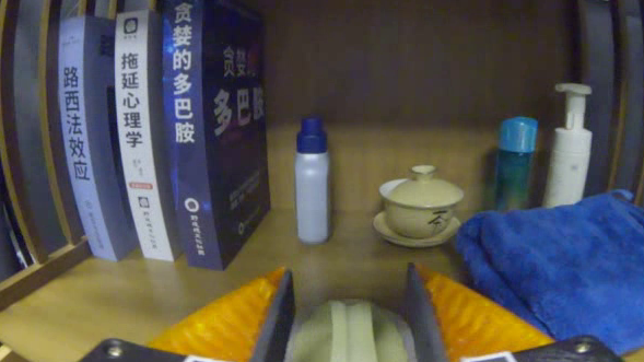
How far are the books at (150, 120) and the shelf at (105, 298) from each other? Use cm. Leave out the unit.
Answer: 17.9
From this vantage point, how far off is the books at (150, 120)? Use cm. Leave out the unit.
Answer: 27.6
So how far away from us is the shelf at (105, 298) in this picture? Use cm. Leave out the unit.
Answer: 24.8
How do the surface at (504, 195) and the towel at (586, 265) compare, which is closer to the camera?
Answer: towel at (586, 265)
Say whether the surface at (360, 342) sits closer to the lens than the surface at (81, 54) does.
Answer: Yes
What's the spatial distance between the towel at (586, 265) and the surface at (441, 92)? Use cm. Leave out the unit.
Answer: 28.1
The surface at (409, 160) and the surface at (325, 223): which is further from the camera?
Answer: surface at (409, 160)
Where along the depth axis is the surface at (441, 92), counting from the camera? Use cm. Leave out the unit.
Answer: 39.0
